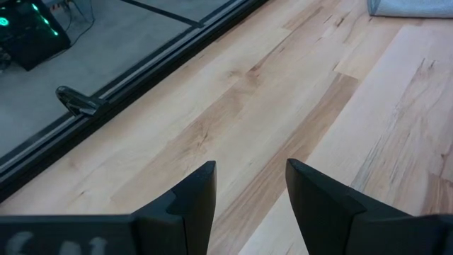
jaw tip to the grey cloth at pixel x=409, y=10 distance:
39.6cm
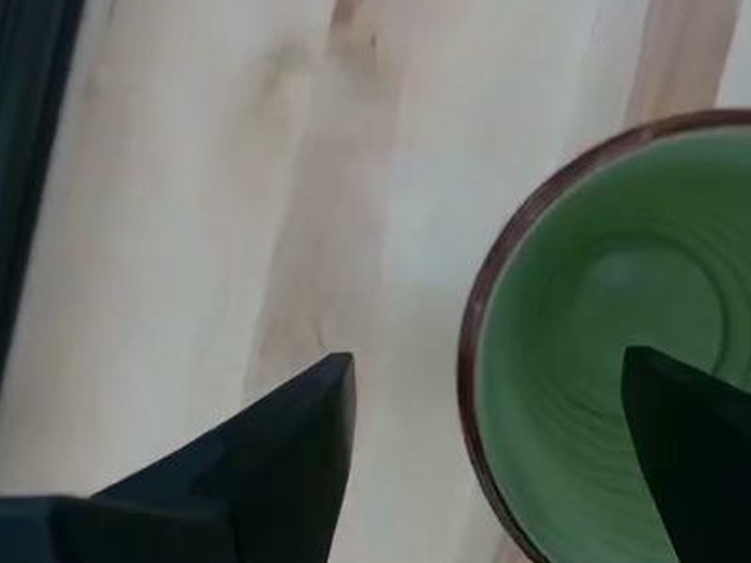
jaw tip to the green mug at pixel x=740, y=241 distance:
8.3cm
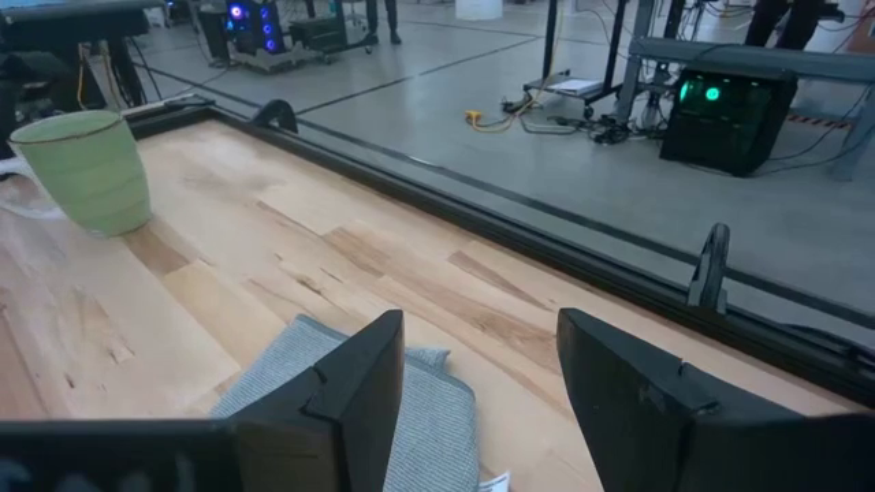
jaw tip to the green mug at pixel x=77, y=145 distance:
43.5cm
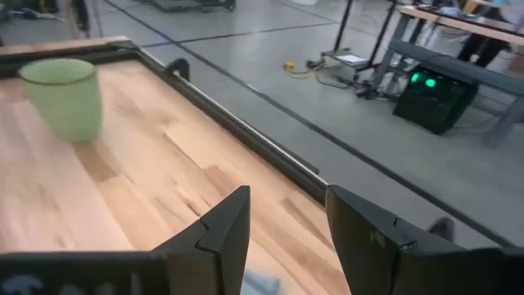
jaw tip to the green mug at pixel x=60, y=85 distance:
37.3cm
